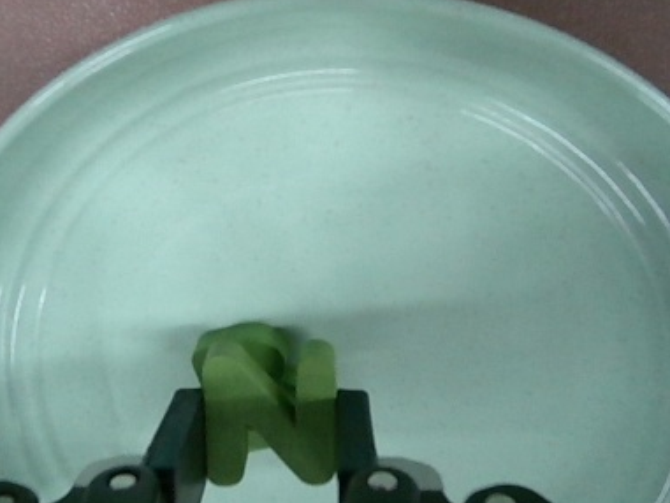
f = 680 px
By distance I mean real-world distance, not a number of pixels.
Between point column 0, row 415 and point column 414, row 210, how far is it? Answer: roughly 11.5 cm
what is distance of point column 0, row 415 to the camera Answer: roughly 17.1 cm
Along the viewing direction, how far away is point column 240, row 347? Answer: roughly 15.9 cm
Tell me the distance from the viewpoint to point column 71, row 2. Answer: roughly 14.7 cm
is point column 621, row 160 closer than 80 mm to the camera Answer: no
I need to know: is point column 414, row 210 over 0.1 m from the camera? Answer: yes
